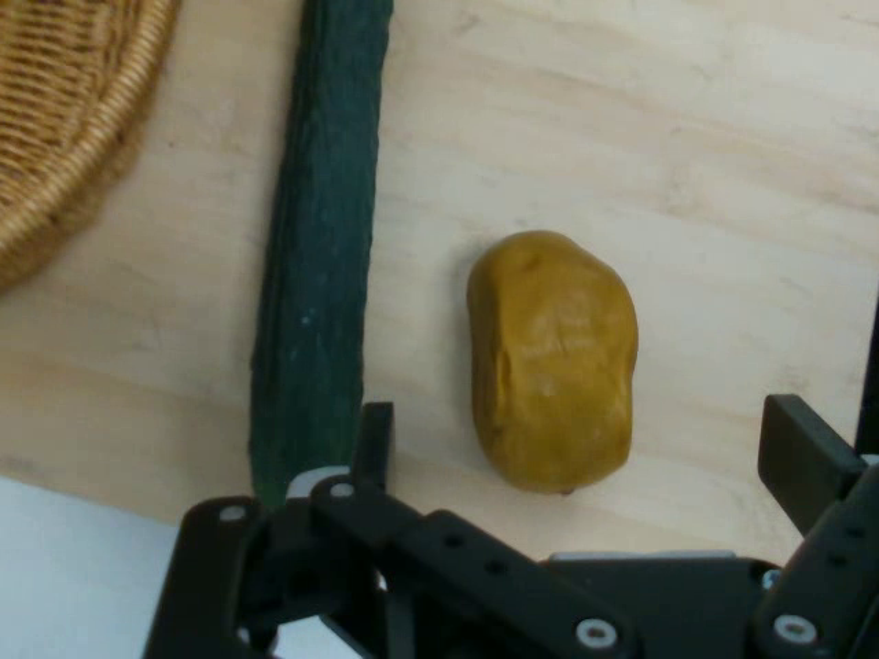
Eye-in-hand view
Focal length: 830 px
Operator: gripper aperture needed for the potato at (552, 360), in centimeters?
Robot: ~5.7 centimeters
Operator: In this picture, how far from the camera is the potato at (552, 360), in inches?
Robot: ~11.0 inches
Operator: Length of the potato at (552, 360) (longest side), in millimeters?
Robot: ~93 millimeters
